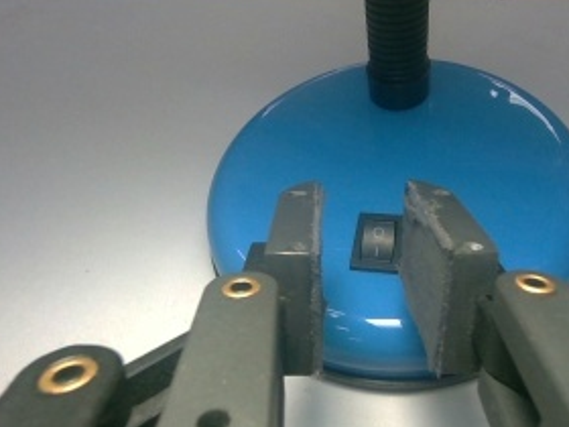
[INFO] pixel (419, 165) camera range (millimetres): 155
[INFO] measured depth of pixel (328, 80) (millimetres): 195
[INFO] estimated depth of pixel (425, 326) (millimetres): 88
[INFO] camera range to pixel (293, 273) (millimetres): 78
[INFO] distance from camera to pixel (84, 261) (millimetres): 192
[INFO] pixel (403, 123) observed depth (millimetres): 170
[INFO] pixel (169, 21) range from camera (millimetres): 310
